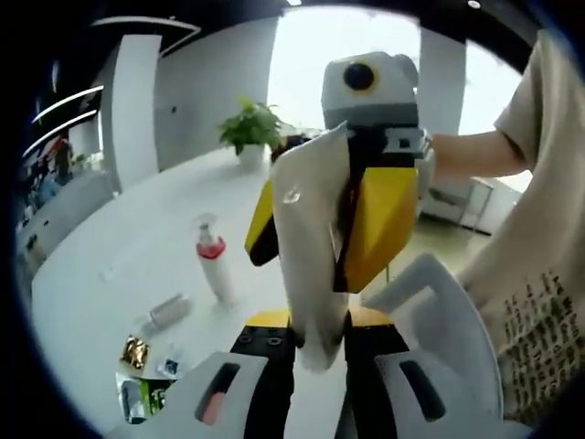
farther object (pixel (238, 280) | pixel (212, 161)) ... Pixel (212, 161).
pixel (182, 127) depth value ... 216 cm.
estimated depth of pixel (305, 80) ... 178 cm.
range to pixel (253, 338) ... 7 cm.
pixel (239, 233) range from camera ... 48 cm.
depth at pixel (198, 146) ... 233 cm.
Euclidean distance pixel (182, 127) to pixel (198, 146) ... 46 cm.
